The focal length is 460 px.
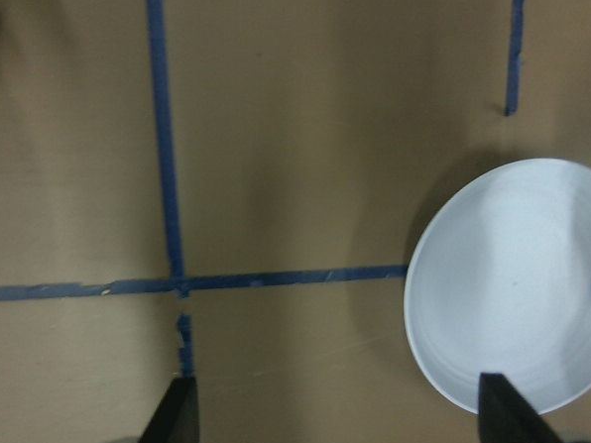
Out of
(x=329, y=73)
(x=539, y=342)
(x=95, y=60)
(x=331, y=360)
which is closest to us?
(x=95, y=60)

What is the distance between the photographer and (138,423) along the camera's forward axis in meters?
0.332

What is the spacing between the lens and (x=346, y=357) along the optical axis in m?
0.350

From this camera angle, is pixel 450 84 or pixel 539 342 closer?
pixel 450 84

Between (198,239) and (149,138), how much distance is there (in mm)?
74

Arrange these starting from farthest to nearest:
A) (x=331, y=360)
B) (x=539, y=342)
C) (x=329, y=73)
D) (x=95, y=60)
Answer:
(x=539, y=342) > (x=331, y=360) > (x=329, y=73) > (x=95, y=60)

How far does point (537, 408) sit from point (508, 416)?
318mm

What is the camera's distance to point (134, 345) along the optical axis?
0.320 meters

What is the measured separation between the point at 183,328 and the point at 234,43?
0.643 ft

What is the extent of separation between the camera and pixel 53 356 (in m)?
0.312

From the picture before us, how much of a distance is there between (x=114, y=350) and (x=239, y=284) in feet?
0.317

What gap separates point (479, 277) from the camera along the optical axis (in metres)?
0.355

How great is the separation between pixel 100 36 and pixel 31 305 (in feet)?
0.587

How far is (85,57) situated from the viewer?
28.1cm

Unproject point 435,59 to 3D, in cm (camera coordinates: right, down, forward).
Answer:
(9.7, -11.2, 31.9)

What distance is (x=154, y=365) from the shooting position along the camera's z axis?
32.6 centimetres

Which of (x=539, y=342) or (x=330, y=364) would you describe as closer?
(x=330, y=364)

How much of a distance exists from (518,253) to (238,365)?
0.756ft

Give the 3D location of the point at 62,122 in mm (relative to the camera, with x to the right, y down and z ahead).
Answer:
(-144, -62, 286)

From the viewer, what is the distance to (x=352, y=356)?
351 mm

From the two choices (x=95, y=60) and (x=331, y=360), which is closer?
(x=95, y=60)

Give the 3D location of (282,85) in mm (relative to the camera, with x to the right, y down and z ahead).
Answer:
(-9, -90, 304)

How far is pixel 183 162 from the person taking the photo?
30.3 centimetres
